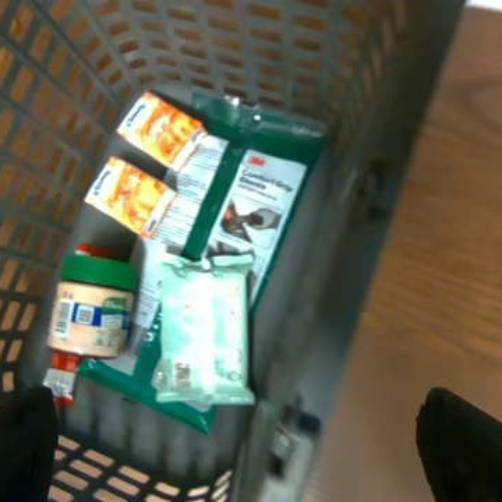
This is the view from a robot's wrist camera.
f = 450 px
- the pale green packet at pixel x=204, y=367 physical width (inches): 3.0
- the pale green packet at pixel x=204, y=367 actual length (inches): 4.9
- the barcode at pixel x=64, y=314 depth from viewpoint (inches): 14.9
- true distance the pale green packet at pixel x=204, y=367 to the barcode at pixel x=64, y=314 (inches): 4.9
